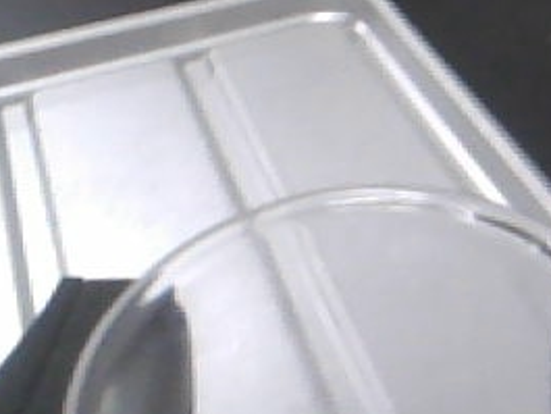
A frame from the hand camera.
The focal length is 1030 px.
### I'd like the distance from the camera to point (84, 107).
25.3 cm

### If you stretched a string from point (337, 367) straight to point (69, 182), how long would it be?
8.1 cm

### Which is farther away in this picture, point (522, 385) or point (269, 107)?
Point (269, 107)

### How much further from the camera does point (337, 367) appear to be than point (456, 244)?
6.3 cm

